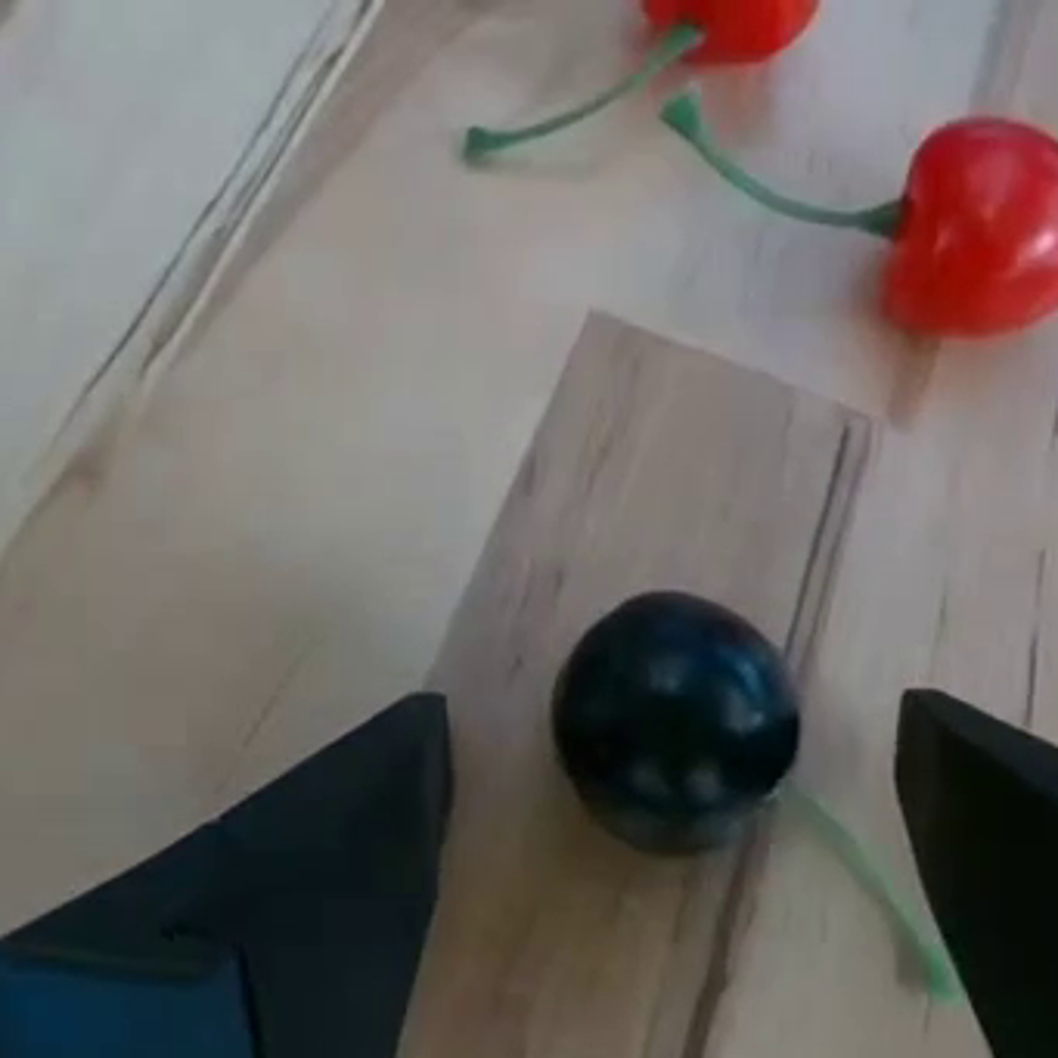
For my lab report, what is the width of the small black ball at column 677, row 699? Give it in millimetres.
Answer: 24 mm
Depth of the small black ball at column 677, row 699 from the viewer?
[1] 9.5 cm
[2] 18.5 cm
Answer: [1]
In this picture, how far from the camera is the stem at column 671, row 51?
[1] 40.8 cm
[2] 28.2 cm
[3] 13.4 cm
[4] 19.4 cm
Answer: [3]
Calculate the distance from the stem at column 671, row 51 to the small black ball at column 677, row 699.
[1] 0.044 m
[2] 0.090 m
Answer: [2]
